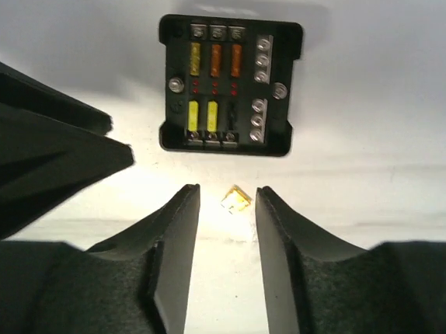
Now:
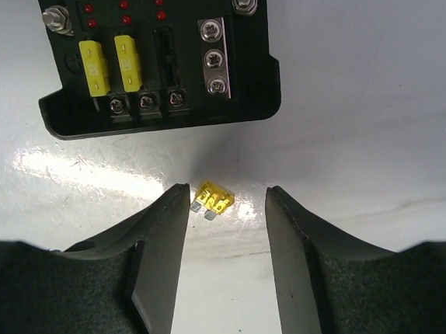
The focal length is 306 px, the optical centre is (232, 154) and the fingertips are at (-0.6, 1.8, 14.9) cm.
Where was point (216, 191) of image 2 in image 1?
[239, 195]
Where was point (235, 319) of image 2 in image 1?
[235, 288]
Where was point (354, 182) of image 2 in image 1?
[327, 203]
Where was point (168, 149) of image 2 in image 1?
[221, 165]
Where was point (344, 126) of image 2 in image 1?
[325, 167]
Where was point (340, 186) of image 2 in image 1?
[318, 204]
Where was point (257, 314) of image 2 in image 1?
[251, 286]
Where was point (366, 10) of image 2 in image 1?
[349, 103]
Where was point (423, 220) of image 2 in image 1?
[369, 236]
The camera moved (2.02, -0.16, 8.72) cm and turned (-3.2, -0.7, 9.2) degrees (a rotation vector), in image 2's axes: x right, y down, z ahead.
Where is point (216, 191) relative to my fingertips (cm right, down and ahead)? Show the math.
Match in image 1: (239, 195)
Lens distortion: small
Without the rotation = (239, 195) rotated by (3.2, 0.7, -9.2) degrees = (248, 176)
Disparity in x = 248 − 216 = 32 px
Pixels from centre = 248 − 232 = 16 px
Depth = (focal length × move right − pixels from centre × move ahead) ÷ disparity = (306 × 2.02 − 16 × 8.72) ÷ 32 = (618.12 − 139.52) ÷ 32 = 478.6 ÷ 32 = 15.0 cm
Right of the camera = (x − centre x) × depth ÷ focal length = (216 − 232) × 15.0 ÷ 306 = -0.8 cm
Down from the camera = (y − centre y) × depth ÷ focal length = (191 − 154) × 15.0 ÷ 306 = 1.8 cm
From the fingertips = (right, down, depth) − fingertips = (-0.8, 1.8, 15.0) − (-0.6, 1.8, 14.9) = (-0.2, 0.0, 0.1) cm
Between the fingers? yes
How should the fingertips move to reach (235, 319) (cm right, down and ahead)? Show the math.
Match in image 1: (235, 288)
Lens distortion: small
Without the rotation = (235, 288) rotated by (3.2, 0.7, -9.2) degrees = (258, 266)
Disparity in y = 266 − 319 = -53 px
Pixels from centre = 266 − 154 = 112 px
Depth = (focal length × move down − pixels from centre × move ahead) ÷ disparity = (306 × (-0.16) − 112 × 8.72) ÷ (-53) = (-48.96 − 976.64) ÷ (-53) = -1025.6 ÷ (-53) = 19.4 cm
Right of the camera = (x − centre x) × depth ÷ focal length = (235 − 232) × 19.4 ÷ 306 = 0.2 cm
Down from the camera = (y − centre y) × depth ÷ focal length = (319 − 154) × 19.4 ÷ 306 = 10.5 cm
From the fingertips = (right, down, depth) − fingertips = (0.2, 10.5, 19.4) − (-0.6, 1.8, 14.9) = (0.8, 8.7, 4.5) cm
Between the fingers? no
